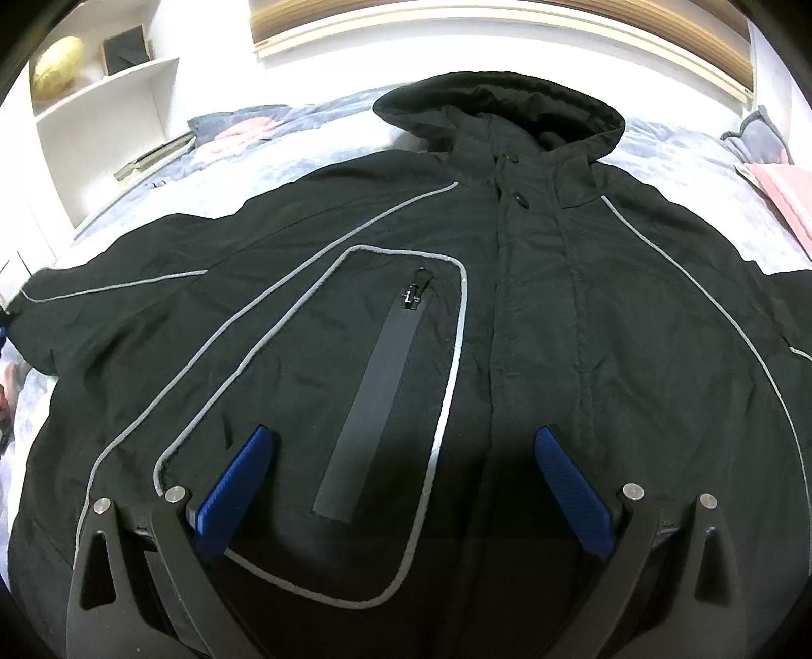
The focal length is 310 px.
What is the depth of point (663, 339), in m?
0.110
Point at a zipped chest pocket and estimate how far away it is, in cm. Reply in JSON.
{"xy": [375, 396], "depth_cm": 11.5}
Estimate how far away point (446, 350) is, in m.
0.125
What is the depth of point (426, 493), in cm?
9.1
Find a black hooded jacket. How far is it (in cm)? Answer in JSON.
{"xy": [533, 324], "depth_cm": 12.6}
